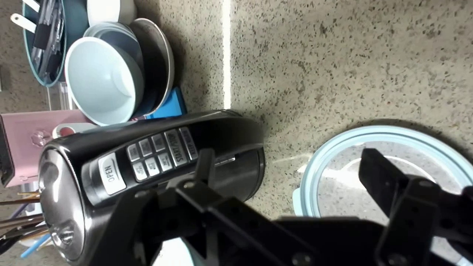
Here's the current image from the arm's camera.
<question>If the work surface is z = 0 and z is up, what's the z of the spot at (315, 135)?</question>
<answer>0.000 metres</answer>
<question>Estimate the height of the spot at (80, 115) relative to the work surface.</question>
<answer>0.124 metres</answer>
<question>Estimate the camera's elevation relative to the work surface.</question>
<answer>0.326 metres</answer>
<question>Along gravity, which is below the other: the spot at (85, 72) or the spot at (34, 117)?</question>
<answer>the spot at (85, 72)</answer>
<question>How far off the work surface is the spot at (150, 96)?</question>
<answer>0.056 metres</answer>
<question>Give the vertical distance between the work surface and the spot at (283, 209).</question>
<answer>0.000 metres</answer>
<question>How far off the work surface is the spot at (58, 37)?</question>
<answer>0.117 metres</answer>
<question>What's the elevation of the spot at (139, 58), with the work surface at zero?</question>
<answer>0.075 metres</answer>
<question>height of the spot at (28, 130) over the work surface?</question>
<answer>0.203 metres</answer>
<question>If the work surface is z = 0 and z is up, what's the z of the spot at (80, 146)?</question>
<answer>0.231 metres</answer>
